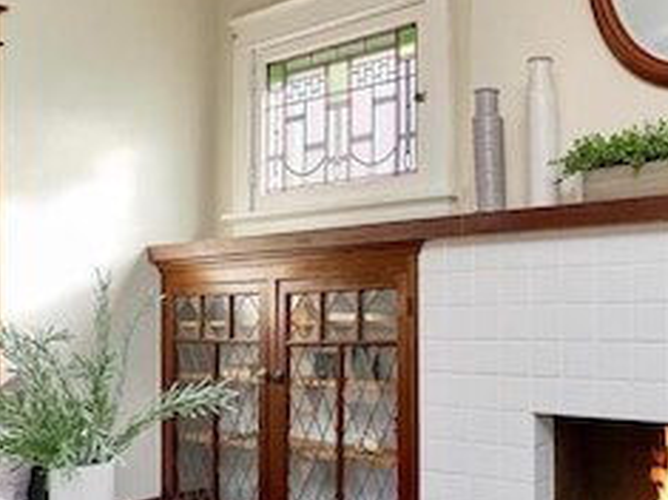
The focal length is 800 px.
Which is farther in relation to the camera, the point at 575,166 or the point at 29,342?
the point at 575,166

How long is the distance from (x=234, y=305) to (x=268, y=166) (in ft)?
2.40

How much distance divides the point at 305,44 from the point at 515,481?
7.25 feet

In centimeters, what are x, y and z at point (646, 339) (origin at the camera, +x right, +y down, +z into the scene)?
(88, 25, 213)

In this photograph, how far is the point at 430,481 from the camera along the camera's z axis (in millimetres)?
2653

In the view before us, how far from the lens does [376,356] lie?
294 centimetres

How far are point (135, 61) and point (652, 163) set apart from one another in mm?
2534

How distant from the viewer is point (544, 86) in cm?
262

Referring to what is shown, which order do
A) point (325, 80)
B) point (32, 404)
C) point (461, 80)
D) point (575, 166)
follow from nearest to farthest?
1. point (32, 404)
2. point (575, 166)
3. point (461, 80)
4. point (325, 80)

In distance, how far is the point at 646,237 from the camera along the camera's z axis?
2152 millimetres

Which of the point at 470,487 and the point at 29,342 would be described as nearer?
the point at 29,342

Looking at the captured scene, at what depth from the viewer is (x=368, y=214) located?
342 centimetres

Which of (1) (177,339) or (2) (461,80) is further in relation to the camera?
(1) (177,339)

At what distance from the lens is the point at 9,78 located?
11.7 feet

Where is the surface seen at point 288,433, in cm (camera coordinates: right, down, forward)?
(-16, 73, 321)

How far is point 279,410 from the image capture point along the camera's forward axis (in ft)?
10.6

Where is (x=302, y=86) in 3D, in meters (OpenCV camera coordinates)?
(-0.10, -0.72, 3.79)

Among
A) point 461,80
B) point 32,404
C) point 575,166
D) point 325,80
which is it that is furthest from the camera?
point 325,80

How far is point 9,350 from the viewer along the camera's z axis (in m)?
1.32

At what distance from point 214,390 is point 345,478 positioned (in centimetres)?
168

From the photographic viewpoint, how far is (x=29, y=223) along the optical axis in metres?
3.58

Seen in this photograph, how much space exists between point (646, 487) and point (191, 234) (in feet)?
8.32

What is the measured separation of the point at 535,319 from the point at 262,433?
4.49 feet
